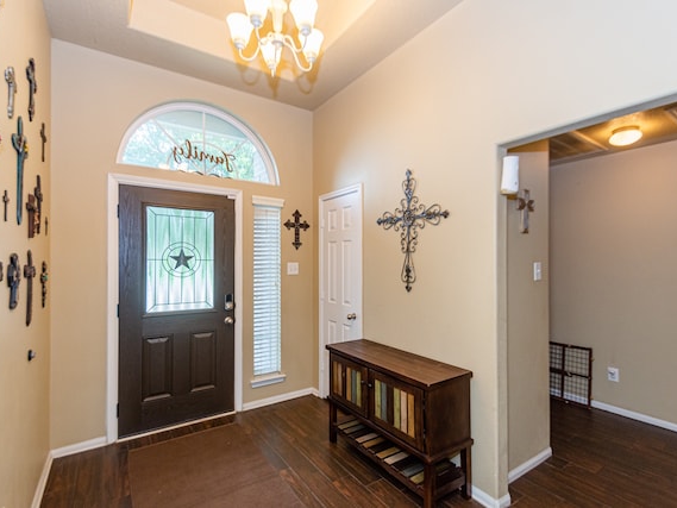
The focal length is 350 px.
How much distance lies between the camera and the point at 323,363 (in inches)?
144

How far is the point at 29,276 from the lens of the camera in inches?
76.2

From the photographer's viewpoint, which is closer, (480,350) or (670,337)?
(480,350)

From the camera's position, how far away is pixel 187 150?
3.21 meters

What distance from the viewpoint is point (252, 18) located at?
182 centimetres

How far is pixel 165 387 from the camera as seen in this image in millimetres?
3056

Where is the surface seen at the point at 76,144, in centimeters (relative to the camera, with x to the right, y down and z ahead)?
(-198, -83, 274)

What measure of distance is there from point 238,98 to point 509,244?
2782mm

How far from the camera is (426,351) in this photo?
8.13 feet

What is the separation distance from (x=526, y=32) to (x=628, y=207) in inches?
88.3

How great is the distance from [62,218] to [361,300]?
7.86 feet

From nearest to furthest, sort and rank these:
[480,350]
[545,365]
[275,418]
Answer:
[480,350], [545,365], [275,418]

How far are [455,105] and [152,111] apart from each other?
251 centimetres

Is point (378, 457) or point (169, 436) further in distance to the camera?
point (169, 436)

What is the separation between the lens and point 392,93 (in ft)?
9.24

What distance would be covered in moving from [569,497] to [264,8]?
10.7ft

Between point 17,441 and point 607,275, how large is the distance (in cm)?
446

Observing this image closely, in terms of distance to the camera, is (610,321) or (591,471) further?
(610,321)

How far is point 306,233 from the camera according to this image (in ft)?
12.5

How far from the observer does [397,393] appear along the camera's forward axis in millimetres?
2169

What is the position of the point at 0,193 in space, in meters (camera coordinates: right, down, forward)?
(-1.36, -0.25, 1.47)

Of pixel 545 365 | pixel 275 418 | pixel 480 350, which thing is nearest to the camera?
pixel 480 350

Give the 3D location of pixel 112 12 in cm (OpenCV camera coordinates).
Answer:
(-150, -161, 239)
